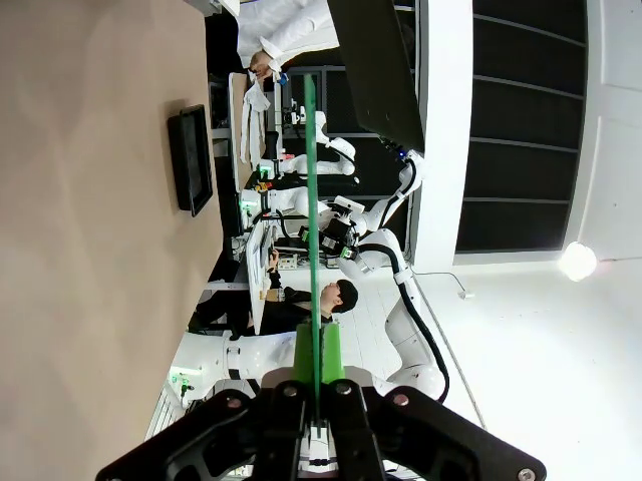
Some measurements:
If I'm looking through this camera, how far away is the spot at (606, 254)? Round it. Tell me briefly. Answer: The depth is 4.2 meters.
Which has the lower depth value, the spot at (428, 160) or the spot at (165, 21)? Tell me briefly. Answer: the spot at (165, 21)
Does the spot at (416, 250) fall at a range of less than 2 meters from the camera? (Y/N) Answer: N
What's the camera's distance to the spot at (480, 127)? Round it. Tell me briefly. Answer: Around 4.4 meters.
